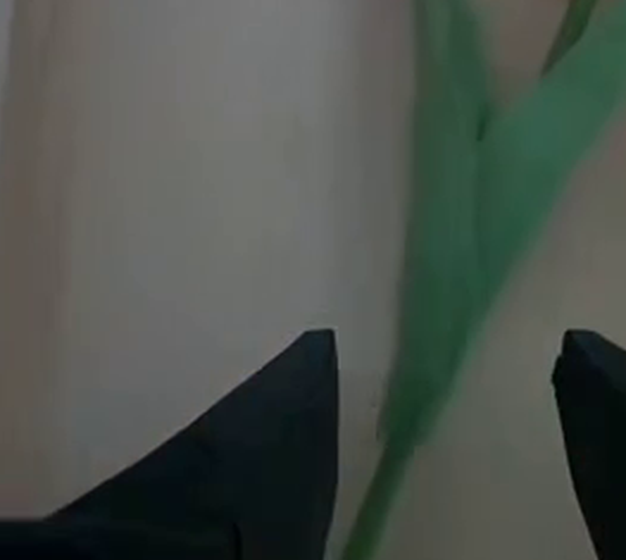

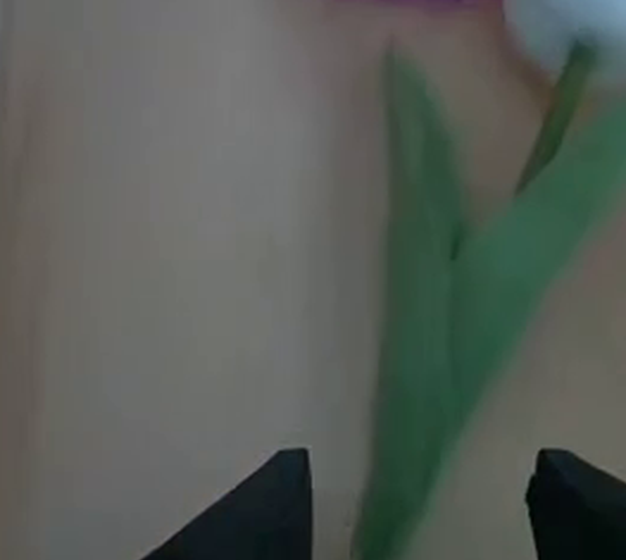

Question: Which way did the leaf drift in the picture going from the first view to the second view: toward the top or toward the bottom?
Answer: toward the bottom

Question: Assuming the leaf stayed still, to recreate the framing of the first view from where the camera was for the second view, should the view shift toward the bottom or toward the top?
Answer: toward the bottom

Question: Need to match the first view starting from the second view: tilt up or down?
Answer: down

